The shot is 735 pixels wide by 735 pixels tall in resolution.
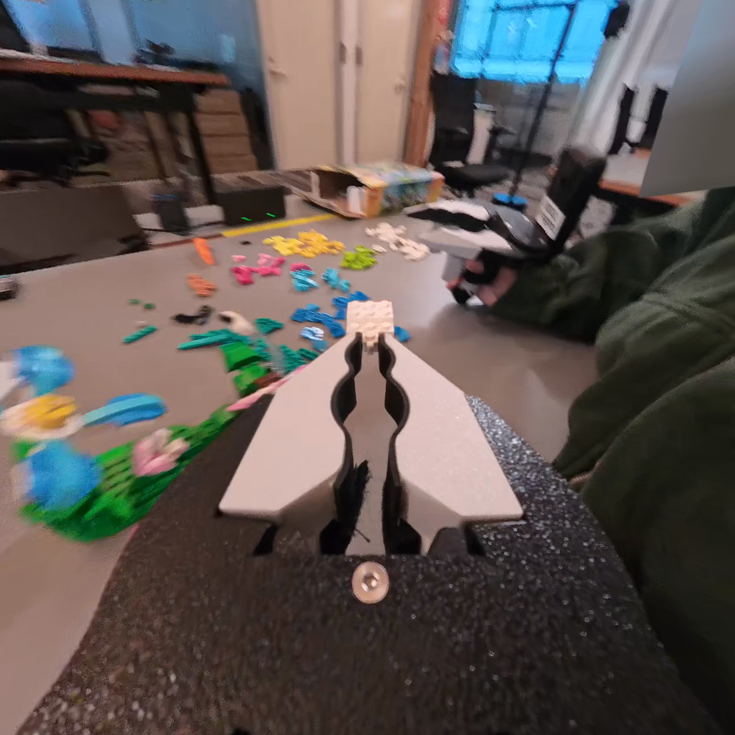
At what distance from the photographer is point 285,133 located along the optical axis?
3696mm

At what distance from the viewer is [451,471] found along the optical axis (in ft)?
0.24

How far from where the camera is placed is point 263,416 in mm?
88

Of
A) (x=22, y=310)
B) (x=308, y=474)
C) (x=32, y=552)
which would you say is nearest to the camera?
(x=308, y=474)

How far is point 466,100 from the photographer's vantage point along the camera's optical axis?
2.42 meters

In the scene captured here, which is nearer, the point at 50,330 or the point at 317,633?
the point at 317,633

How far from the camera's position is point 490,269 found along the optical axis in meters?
0.35

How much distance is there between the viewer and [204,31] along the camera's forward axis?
286.0 cm

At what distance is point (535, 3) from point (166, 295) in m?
6.36

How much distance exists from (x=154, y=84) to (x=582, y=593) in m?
1.94

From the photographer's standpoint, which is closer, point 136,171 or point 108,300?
point 108,300

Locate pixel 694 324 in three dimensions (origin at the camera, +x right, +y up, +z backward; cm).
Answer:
(18.7, 2.4, -17.7)

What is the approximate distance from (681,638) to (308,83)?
4905mm

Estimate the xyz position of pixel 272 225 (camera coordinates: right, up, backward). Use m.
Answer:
(-0.185, 0.277, -0.603)

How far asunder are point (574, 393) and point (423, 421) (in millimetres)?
302

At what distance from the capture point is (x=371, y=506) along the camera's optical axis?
0.705 ft

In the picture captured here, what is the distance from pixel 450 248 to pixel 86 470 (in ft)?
1.04

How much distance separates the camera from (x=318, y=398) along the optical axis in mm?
94

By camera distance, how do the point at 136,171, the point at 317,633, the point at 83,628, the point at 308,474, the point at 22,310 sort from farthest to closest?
the point at 136,171
the point at 22,310
the point at 83,628
the point at 308,474
the point at 317,633

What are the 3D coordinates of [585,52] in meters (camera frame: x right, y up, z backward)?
(2.937, 4.240, -4.178)

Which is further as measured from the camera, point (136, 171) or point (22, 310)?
point (136, 171)

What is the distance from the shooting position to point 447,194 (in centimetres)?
341.8
